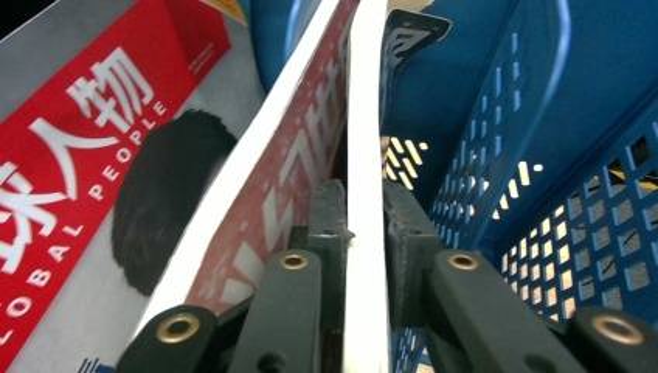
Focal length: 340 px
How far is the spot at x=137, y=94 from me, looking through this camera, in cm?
Approximately 15 cm
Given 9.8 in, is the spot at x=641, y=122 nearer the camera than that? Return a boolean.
True
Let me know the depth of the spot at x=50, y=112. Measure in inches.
Approximately 5 in
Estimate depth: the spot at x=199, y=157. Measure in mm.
Approximately 189 mm
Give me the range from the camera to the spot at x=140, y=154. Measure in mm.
Approximately 155 mm
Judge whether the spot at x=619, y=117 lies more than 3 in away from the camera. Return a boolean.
True
